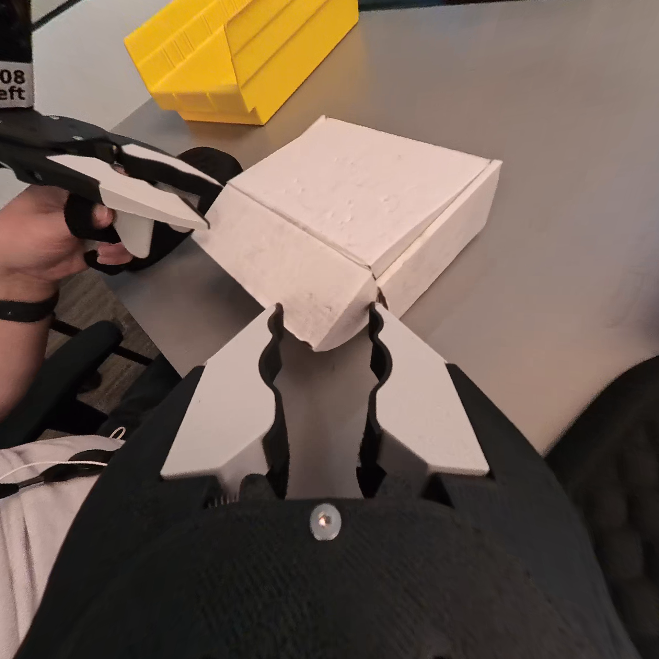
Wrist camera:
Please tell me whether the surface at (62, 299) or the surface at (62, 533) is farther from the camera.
the surface at (62, 299)
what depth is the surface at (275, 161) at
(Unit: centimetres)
20.9 cm
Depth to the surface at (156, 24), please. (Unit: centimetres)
39.5 cm
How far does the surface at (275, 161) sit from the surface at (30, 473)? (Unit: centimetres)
32.4 cm
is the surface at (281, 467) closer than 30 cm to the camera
yep
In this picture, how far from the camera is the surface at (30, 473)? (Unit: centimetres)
23.1 cm
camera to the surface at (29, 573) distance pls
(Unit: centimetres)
18.5 cm
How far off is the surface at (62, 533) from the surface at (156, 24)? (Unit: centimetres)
61.8 cm
